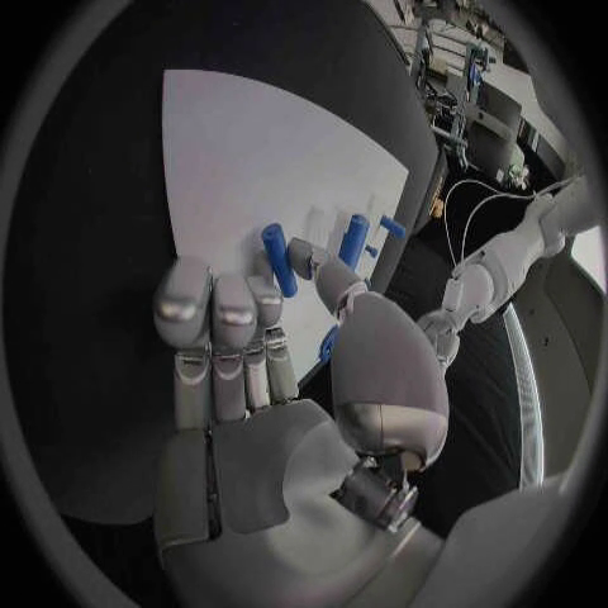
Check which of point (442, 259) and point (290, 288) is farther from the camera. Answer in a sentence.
Of point (442, 259) and point (290, 288), the one farther from the camera is point (442, 259).
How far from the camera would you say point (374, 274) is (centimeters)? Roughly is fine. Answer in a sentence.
Point (374, 274) is at a depth of 43 cm.
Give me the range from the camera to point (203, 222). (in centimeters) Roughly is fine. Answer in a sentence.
The depth of point (203, 222) is 9 cm.
